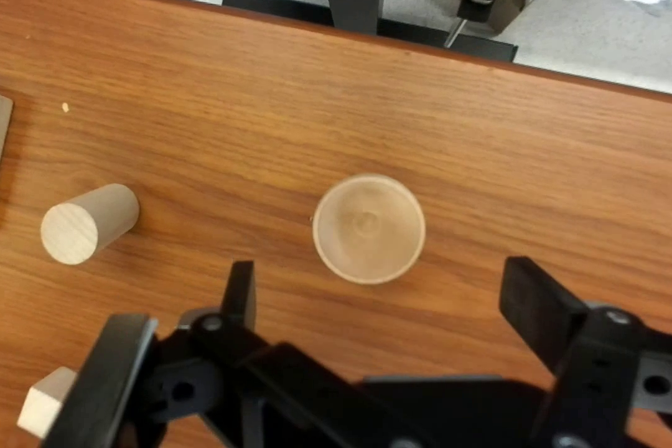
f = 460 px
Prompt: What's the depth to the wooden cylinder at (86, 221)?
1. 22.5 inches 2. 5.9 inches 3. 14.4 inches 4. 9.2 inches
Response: 4. 9.2 inches

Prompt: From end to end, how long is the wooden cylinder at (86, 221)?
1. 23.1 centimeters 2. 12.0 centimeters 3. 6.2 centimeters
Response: 3. 6.2 centimeters

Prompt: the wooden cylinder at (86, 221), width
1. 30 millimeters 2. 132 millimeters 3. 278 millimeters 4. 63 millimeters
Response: 1. 30 millimeters

